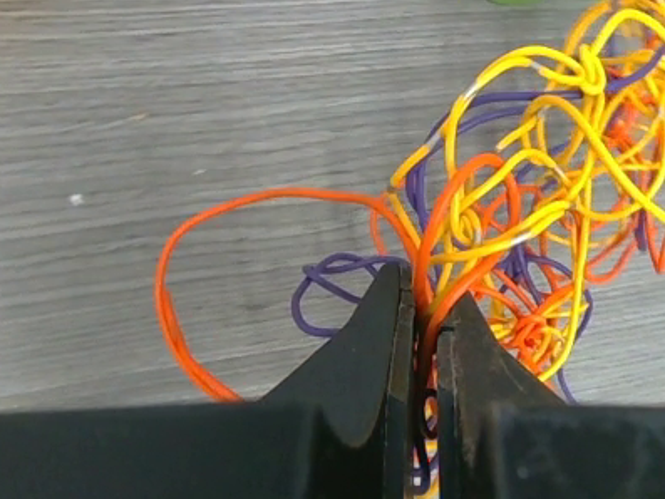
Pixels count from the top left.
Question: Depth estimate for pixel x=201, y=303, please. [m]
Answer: 0.233

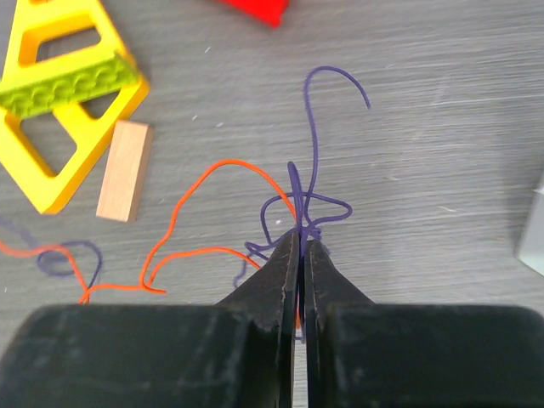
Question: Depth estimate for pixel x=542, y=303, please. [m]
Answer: 0.258

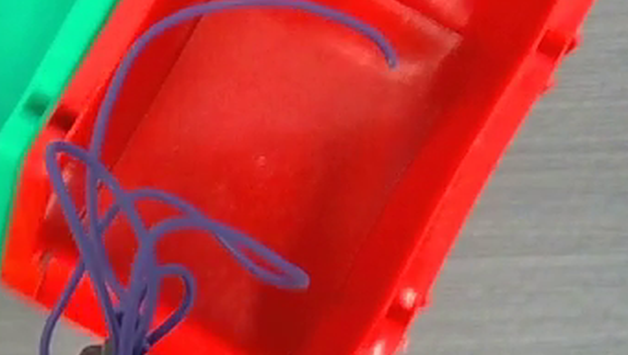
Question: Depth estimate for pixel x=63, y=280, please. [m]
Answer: 0.257

